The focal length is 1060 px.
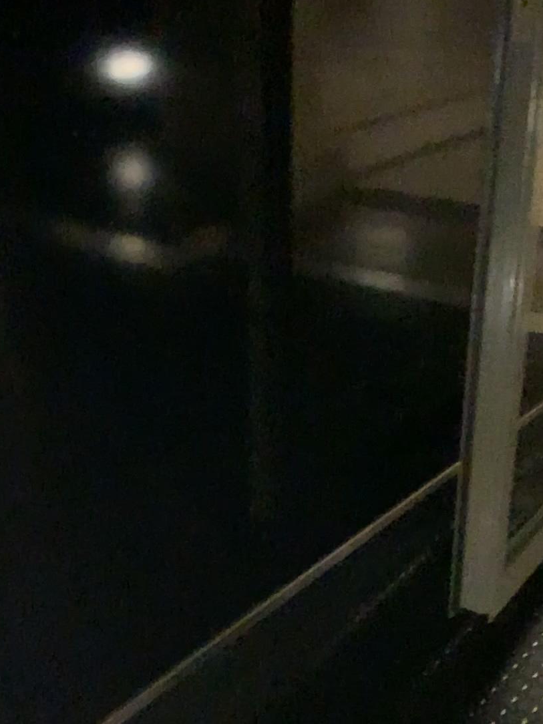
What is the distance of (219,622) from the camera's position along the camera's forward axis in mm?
1565

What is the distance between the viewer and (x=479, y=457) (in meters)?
1.62

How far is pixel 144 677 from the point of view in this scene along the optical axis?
145 centimetres

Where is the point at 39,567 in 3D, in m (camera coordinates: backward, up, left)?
(-1.22, -0.24, 0.27)

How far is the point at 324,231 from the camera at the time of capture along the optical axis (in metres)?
1.51

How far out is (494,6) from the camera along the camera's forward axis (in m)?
1.69

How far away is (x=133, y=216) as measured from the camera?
1218 mm

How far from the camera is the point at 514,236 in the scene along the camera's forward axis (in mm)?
1543

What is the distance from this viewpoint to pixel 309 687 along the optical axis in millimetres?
1714

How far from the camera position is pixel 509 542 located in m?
1.84
